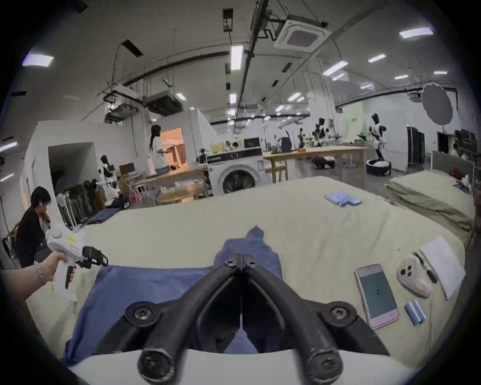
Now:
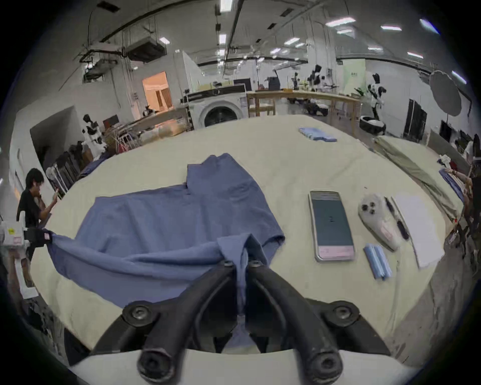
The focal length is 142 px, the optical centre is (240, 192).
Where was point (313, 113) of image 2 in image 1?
[321, 168]
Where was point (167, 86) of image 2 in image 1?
[183, 142]
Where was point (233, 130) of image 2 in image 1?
[259, 200]
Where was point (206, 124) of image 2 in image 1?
[224, 186]
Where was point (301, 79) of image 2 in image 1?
[306, 134]
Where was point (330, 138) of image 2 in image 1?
[356, 202]
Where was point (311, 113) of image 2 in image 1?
[319, 168]
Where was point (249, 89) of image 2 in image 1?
[258, 148]
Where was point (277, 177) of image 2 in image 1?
[322, 258]
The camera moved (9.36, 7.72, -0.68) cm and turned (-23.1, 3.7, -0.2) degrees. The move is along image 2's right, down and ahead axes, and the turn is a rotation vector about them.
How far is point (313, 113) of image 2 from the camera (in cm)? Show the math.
In image 1: (321, 168)
Lens distortion: too large to triangulate
Estimated depth ≈ 332.0 cm
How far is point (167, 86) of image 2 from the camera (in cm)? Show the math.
In image 1: (183, 142)
Lens distortion: too large to triangulate
Estimated depth ≈ 437.6 cm
